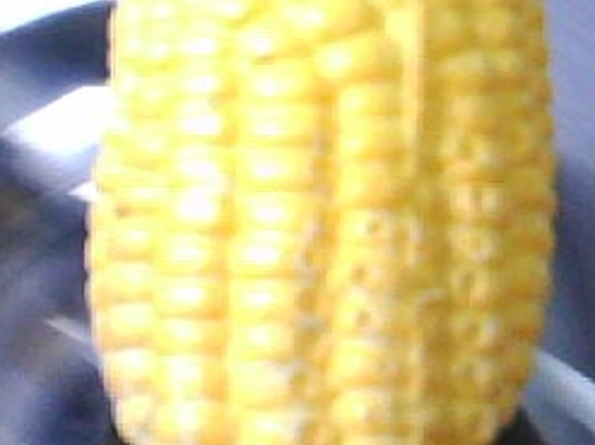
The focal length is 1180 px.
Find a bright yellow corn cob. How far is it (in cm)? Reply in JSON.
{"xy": [326, 205], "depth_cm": 8.7}
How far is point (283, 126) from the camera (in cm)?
8.8
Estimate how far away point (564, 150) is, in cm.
42.9
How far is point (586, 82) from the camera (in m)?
0.445
